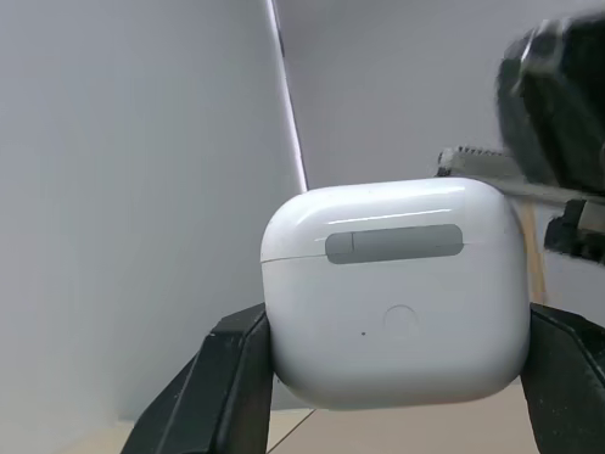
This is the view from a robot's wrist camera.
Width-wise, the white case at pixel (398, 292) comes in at 1.9 inches.
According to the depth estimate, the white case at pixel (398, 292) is 3.4 inches from the camera.
